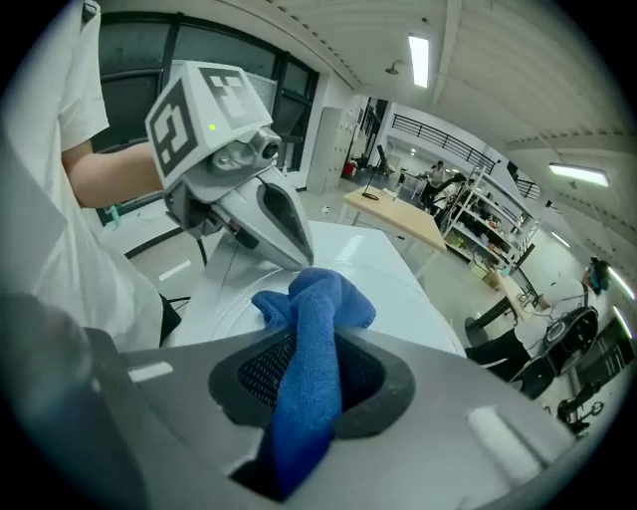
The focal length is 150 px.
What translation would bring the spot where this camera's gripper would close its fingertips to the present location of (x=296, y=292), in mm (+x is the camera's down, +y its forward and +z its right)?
(-19, 11, -10)

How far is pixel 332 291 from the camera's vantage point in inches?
4.18

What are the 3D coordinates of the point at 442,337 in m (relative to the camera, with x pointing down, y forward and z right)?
(0.109, 0.138, 0.156)

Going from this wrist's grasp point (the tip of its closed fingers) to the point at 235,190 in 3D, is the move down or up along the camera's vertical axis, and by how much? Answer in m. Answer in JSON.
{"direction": "up", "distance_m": 0.102}

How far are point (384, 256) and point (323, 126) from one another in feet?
10.41

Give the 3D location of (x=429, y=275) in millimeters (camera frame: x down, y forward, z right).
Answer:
(388, 1957, 1715)

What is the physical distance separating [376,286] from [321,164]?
123.51 inches

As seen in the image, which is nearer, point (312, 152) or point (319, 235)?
point (319, 235)

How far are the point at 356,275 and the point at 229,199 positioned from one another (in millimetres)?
170

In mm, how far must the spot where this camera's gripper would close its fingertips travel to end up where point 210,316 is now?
91

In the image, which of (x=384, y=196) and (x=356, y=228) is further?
(x=384, y=196)

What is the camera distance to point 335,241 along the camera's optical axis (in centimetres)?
24.0

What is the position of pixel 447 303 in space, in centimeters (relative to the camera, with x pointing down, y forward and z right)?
(73.0, 160.1, 178.1)

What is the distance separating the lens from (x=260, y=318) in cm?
12.4

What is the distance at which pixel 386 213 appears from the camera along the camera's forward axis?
1231 mm

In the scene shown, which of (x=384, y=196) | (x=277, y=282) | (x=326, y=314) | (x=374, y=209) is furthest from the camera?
(x=384, y=196)

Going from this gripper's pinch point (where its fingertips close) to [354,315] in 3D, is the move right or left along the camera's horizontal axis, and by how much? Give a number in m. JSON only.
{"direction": "right", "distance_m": 0.038}

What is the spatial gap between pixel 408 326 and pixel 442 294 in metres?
2.35

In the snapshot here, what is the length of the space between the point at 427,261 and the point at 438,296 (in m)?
1.02

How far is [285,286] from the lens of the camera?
15.3 cm

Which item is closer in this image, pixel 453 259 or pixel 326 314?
pixel 326 314

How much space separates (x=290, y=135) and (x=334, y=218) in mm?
1883

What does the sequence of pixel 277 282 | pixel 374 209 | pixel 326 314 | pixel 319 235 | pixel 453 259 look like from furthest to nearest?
1. pixel 453 259
2. pixel 374 209
3. pixel 319 235
4. pixel 277 282
5. pixel 326 314

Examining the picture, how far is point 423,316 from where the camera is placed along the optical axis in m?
0.16

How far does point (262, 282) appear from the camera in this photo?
0.15m

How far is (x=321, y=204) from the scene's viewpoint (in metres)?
2.81

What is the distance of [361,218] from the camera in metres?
2.68
